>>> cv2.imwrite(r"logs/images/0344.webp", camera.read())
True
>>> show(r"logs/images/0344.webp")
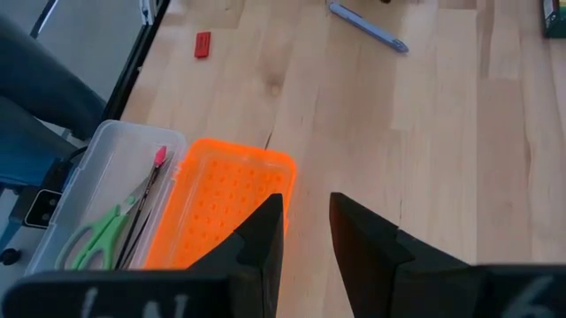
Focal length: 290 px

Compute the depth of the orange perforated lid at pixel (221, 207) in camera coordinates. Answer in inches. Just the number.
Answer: 13.5
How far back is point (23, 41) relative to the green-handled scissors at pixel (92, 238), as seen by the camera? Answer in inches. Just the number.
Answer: 14.9
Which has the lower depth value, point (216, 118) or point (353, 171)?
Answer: point (353, 171)
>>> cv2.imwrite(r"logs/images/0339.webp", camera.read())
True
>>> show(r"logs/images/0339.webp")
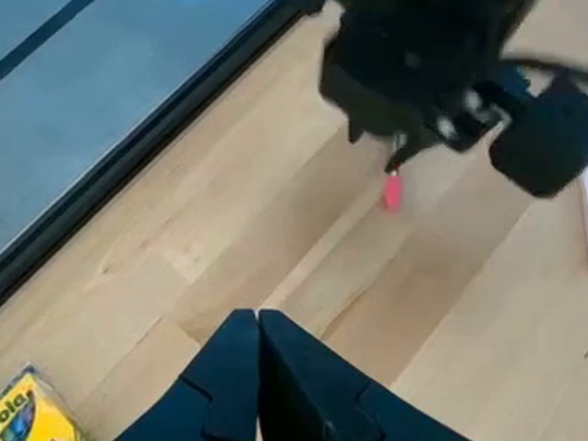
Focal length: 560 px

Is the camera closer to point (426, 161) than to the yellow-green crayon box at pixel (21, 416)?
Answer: nope
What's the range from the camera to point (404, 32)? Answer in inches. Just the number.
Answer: 10.3
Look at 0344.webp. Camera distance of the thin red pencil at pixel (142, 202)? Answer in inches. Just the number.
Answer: 14.2
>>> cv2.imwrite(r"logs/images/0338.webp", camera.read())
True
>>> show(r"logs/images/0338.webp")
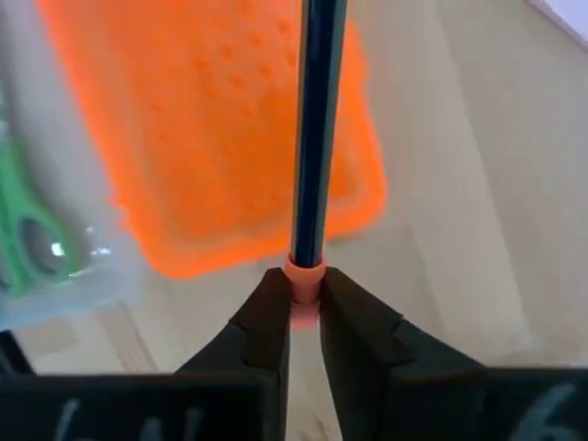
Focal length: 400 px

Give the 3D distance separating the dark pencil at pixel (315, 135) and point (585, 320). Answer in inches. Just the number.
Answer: 9.7
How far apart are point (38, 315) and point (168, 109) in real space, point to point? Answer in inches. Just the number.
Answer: 6.4
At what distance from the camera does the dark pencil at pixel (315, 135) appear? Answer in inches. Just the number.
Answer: 3.1
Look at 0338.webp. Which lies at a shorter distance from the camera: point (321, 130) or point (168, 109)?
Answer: point (321, 130)
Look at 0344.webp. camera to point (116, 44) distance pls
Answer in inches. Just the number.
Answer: 61.9
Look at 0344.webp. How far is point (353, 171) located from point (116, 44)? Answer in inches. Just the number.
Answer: 67.5
